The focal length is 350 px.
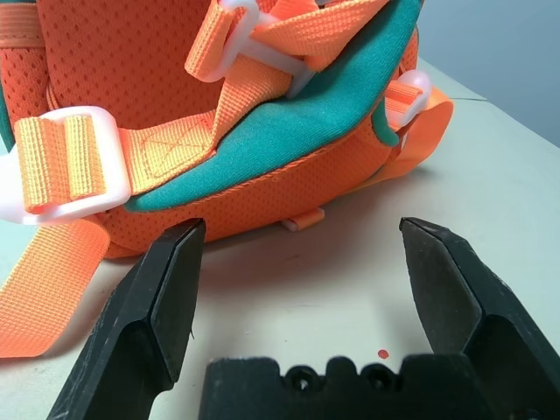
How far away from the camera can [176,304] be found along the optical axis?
0.091 metres

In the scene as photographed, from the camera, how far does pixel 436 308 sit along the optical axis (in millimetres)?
93

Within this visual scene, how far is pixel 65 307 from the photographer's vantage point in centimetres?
13.1

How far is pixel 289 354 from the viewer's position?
5.11 inches

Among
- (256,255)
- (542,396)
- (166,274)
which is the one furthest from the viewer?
(256,255)

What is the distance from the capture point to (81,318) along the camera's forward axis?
0.141 m

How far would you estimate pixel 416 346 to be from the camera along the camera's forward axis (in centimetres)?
13.9

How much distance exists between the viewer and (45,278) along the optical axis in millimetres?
128

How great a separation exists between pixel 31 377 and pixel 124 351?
78mm

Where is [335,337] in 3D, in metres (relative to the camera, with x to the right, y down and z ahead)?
(0.024, 0.051, 0.137)

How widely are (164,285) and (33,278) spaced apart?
0.246ft

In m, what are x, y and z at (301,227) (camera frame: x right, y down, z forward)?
(0.014, 0.010, 0.193)

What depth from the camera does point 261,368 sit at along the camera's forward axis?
61 millimetres

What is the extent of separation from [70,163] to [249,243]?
104mm

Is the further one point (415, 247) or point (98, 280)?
point (98, 280)

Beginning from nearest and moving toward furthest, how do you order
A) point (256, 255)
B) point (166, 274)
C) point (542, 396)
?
point (542, 396) → point (166, 274) → point (256, 255)

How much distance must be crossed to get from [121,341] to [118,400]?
1.1 cm

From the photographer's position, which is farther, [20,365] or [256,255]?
[256,255]

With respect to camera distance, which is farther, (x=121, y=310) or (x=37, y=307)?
(x=37, y=307)

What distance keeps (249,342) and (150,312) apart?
0.216 ft

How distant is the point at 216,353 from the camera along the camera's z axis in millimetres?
130

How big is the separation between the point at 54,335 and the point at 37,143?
0.077 metres

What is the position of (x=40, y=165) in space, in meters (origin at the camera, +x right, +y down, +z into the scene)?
(-0.063, -0.012, 0.091)
